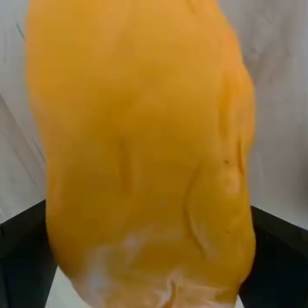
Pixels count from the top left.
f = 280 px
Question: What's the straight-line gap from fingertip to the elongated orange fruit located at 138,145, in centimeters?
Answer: 5.3 centimeters away.

